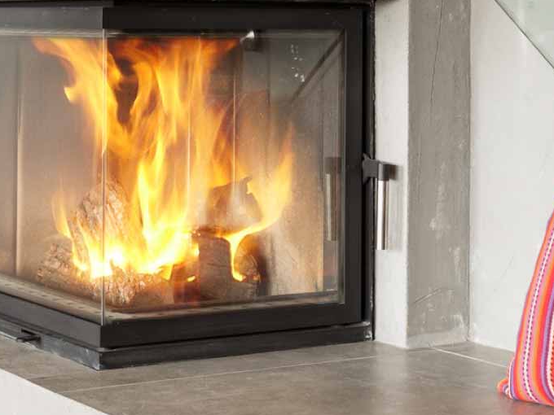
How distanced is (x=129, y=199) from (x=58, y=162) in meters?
0.27

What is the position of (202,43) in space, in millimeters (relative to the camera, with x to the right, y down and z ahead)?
(-151, -333, 2951)

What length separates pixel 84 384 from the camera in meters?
2.76

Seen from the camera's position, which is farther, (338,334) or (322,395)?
(338,334)

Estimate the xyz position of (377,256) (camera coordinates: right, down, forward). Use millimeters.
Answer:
(218, 107, 3168)

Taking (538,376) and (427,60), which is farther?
(427,60)

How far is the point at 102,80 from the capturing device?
287cm

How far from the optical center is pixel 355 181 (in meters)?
3.13

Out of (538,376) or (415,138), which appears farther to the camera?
(415,138)

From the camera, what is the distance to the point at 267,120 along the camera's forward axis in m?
3.05

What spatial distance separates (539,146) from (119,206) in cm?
87

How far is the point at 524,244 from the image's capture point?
3059 mm

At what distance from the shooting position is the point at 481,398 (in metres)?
2.67

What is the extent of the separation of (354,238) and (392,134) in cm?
24

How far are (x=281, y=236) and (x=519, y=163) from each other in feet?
1.72

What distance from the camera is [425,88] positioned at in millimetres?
3086

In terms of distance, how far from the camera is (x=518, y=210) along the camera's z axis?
10.0ft

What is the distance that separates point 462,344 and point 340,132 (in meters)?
0.54

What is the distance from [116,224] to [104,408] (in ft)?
1.60

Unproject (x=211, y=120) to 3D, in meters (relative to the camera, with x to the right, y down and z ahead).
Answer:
(-0.14, -0.18, 3.00)

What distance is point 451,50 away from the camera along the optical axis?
313cm
